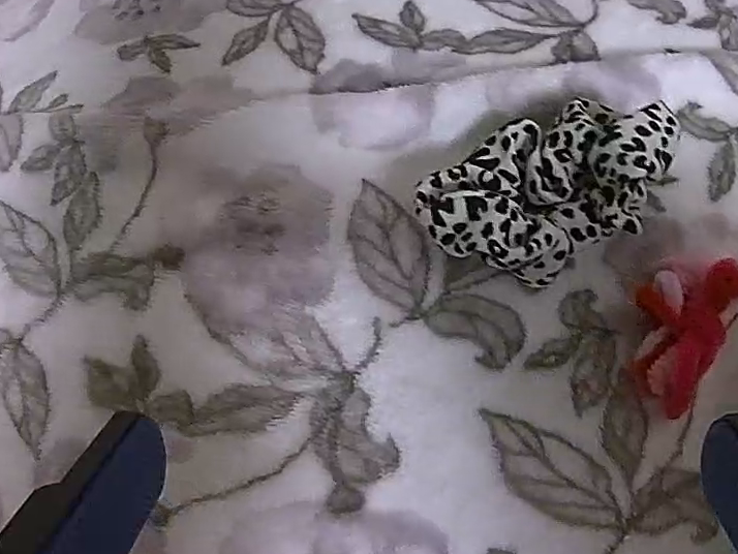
[request] Which horizontal direction should the black-and-white spotted scrunchie located at (x=532, y=194) be moved so that it is in the centre of the image, not off to one side?
[reply] left
[request] Would the gripper, opening to 0.03 m, be wide enough for the black-and-white spotted scrunchie located at (x=532, y=194)? Reply YES or NO.
[reply] NO
